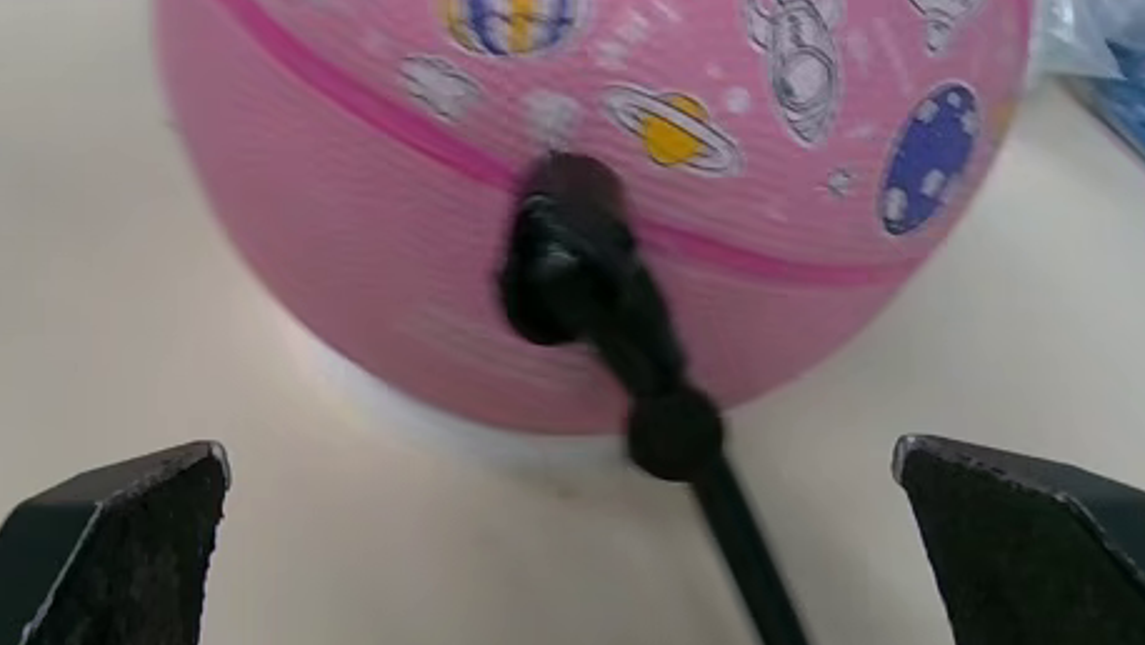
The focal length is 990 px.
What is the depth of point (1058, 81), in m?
0.40
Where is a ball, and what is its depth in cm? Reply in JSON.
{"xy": [763, 16], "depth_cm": 13.7}
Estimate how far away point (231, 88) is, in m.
0.16
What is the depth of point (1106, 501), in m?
0.07
